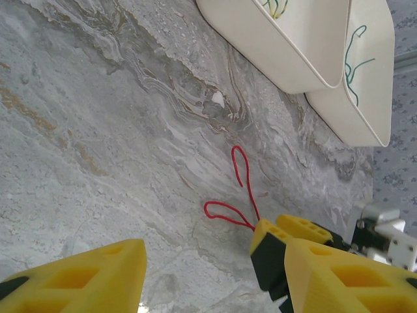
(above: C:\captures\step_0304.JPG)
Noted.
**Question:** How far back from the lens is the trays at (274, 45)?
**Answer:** about 304 mm

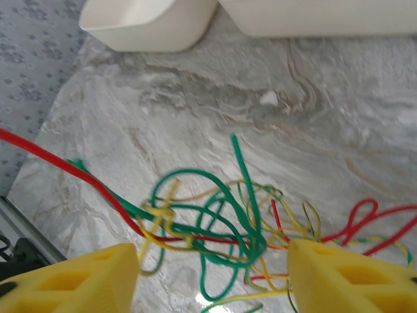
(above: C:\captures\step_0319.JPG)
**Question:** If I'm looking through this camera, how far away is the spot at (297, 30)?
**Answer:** about 272 mm

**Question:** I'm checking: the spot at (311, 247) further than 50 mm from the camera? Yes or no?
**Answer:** yes

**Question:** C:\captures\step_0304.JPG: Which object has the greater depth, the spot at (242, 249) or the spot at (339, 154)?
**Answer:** the spot at (339, 154)

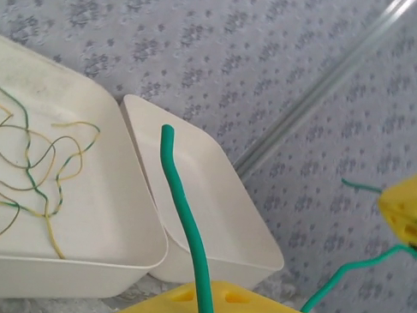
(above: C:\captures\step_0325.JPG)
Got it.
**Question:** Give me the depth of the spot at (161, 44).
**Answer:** about 592 mm

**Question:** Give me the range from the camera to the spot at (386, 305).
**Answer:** about 635 mm

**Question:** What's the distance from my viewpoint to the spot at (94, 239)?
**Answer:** about 405 mm

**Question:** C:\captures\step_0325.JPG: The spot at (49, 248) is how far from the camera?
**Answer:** about 351 mm

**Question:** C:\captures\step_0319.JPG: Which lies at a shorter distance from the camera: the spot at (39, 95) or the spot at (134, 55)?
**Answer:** the spot at (134, 55)

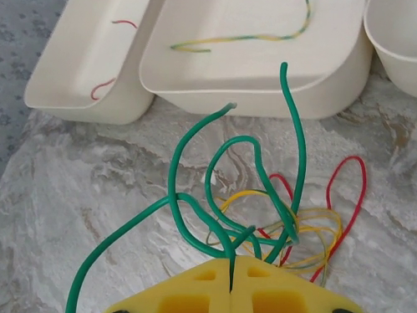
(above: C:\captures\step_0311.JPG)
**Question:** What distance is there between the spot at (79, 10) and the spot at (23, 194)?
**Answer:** about 358 mm

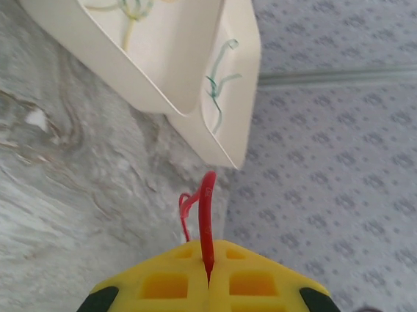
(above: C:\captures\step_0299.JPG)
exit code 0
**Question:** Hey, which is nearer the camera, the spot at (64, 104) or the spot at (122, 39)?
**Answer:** the spot at (64, 104)

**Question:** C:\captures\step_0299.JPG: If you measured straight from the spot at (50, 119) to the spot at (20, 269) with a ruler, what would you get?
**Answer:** about 140 mm

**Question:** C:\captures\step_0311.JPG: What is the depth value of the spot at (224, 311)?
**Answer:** about 64 mm

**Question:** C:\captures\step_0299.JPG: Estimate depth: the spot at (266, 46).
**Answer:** about 778 mm

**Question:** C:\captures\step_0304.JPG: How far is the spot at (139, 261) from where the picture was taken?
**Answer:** about 88 mm

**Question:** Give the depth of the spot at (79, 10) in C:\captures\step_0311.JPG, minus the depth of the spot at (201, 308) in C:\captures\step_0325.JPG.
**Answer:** 552 mm

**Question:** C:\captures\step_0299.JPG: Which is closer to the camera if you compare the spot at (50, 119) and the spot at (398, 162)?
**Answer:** the spot at (50, 119)

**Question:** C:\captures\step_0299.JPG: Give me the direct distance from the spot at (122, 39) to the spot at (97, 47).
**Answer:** about 114 mm

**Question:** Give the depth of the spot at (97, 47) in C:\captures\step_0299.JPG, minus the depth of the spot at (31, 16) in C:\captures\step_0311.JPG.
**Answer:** -515 mm

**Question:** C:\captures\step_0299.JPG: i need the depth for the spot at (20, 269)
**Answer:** about 255 mm

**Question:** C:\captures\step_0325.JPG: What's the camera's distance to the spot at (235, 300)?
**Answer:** about 78 mm

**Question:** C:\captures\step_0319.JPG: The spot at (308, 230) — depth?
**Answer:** about 222 mm

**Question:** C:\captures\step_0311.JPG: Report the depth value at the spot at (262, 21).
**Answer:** about 407 mm

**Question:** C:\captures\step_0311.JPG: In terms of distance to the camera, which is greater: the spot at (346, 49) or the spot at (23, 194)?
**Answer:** the spot at (23, 194)

